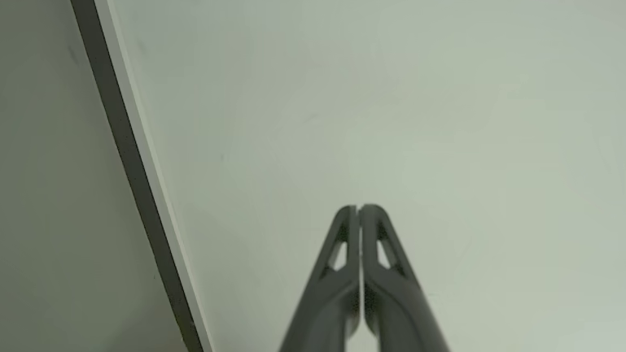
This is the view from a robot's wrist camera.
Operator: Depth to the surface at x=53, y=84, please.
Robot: Looks like 634 mm.
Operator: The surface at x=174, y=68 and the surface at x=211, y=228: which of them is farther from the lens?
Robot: It would be the surface at x=211, y=228.
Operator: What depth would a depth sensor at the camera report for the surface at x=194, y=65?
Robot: 688 mm or so.
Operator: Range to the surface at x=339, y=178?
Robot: Maybe 738 mm.
